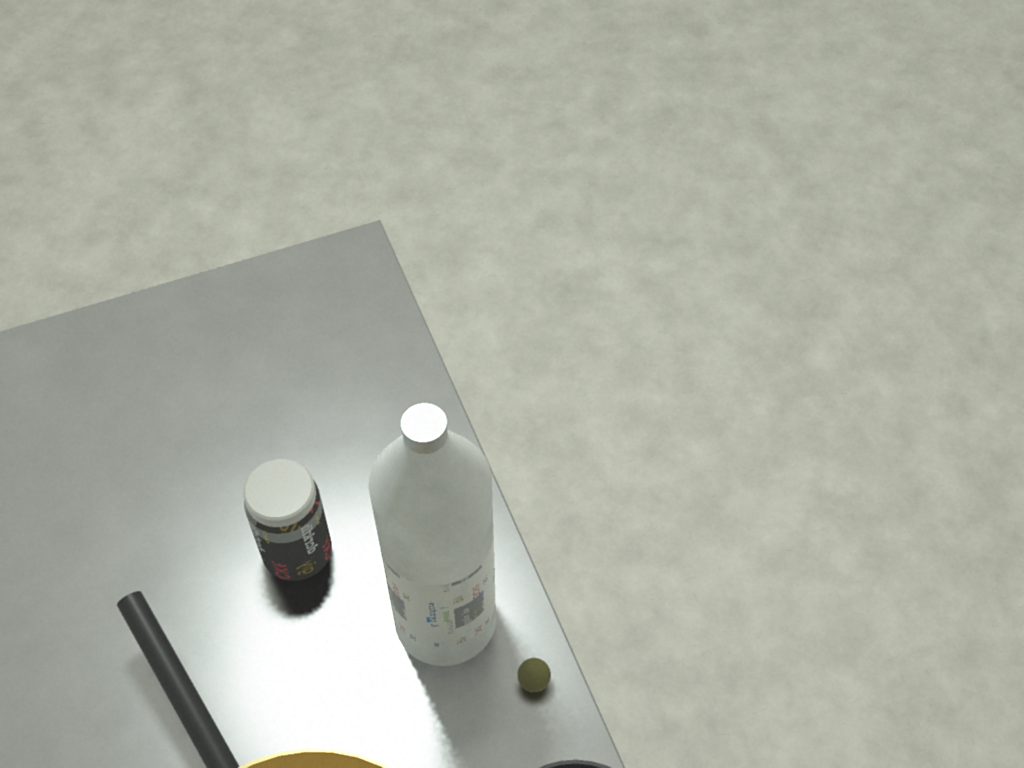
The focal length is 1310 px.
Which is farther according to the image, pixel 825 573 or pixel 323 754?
pixel 825 573

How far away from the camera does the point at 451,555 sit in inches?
36.97

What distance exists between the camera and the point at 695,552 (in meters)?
1.92

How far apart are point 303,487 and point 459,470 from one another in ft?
0.72

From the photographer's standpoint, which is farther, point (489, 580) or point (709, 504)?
point (709, 504)

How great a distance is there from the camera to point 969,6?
8.497ft

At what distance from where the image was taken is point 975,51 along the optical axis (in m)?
2.52

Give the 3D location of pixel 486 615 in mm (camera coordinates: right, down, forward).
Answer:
(-21, 188, 1066)

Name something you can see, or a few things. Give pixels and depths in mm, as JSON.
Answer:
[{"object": "jar", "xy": [287, 519], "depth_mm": 1056}]

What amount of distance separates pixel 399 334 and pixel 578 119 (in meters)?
1.23

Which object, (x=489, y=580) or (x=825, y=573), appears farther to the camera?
(x=825, y=573)

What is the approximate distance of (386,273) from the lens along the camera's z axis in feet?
4.40

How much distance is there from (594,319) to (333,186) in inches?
21.26

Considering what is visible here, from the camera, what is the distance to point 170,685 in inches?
40.59

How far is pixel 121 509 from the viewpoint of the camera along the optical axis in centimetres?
118.7

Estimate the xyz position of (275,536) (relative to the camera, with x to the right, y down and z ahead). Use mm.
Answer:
(-193, 125, 1072)

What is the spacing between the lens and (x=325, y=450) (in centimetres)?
122.1

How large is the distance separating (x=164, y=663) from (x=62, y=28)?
1877 mm
